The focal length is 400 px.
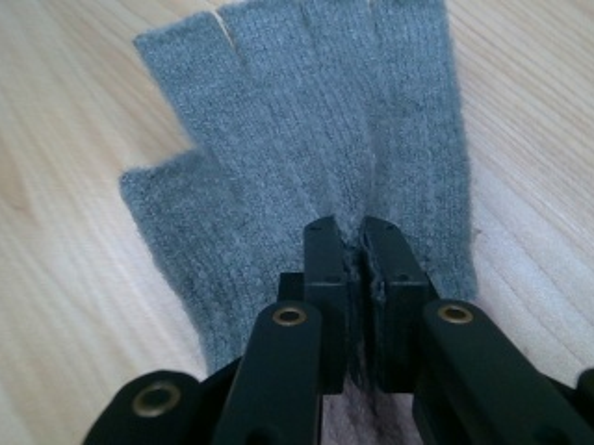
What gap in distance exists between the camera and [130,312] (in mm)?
142

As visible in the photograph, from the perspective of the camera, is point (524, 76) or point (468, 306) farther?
point (524, 76)

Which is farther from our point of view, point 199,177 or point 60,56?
point 60,56

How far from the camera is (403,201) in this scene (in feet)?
0.353

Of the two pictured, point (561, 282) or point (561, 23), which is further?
point (561, 23)

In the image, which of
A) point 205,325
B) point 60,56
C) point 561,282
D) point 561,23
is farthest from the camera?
point 60,56

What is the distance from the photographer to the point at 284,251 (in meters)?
0.103

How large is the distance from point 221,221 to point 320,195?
0.087 feet

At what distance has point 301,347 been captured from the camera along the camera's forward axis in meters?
0.062

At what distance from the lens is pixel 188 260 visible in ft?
0.335

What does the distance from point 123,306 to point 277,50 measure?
10.0 centimetres

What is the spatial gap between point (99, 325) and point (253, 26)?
0.367ft

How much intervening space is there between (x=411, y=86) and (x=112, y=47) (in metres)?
0.127

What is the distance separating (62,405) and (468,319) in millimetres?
135

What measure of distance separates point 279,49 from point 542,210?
103 millimetres

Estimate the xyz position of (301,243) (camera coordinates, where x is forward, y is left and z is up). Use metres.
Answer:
(0.104, -0.001, -0.005)

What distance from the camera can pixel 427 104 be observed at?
4.54 inches

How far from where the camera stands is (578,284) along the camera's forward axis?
0.128 meters

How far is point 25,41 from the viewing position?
0.580ft

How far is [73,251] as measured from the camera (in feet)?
0.492

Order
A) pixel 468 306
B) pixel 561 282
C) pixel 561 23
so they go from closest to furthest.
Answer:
pixel 468 306 < pixel 561 282 < pixel 561 23

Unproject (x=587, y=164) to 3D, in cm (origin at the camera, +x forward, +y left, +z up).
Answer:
(13.7, -10.3, 2.1)

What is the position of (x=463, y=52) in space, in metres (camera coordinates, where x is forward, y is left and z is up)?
(0.153, -0.064, 0.066)
